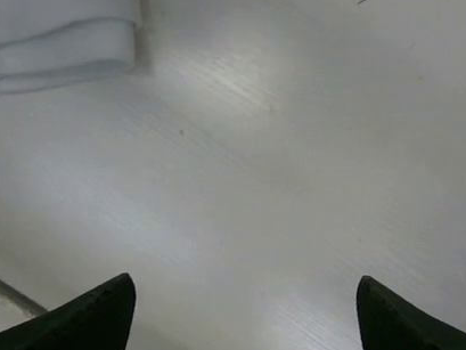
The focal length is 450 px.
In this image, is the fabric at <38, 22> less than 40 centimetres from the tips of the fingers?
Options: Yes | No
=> Yes
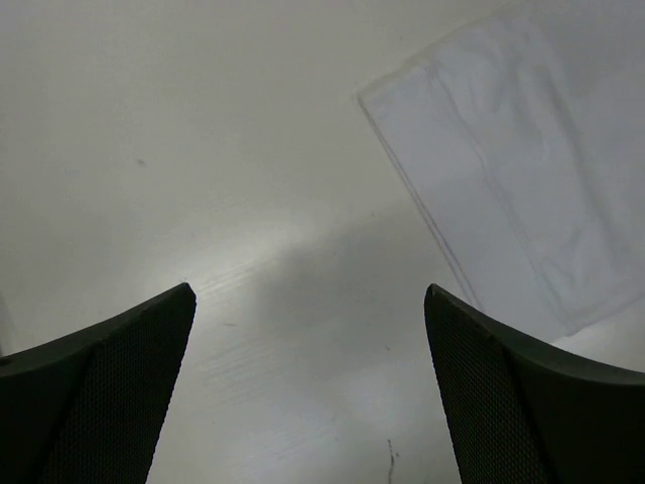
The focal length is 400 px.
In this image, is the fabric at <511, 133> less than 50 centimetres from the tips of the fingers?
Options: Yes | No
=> Yes
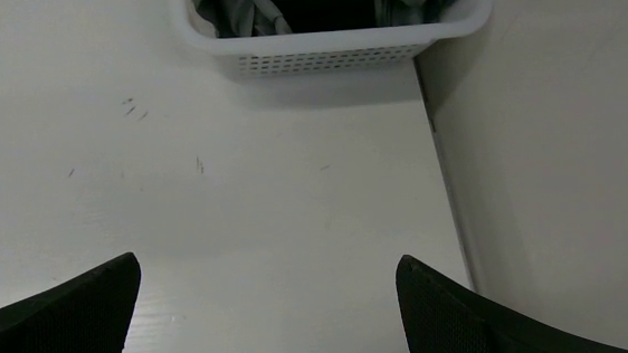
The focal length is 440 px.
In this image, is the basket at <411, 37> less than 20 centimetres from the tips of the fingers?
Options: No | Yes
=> No
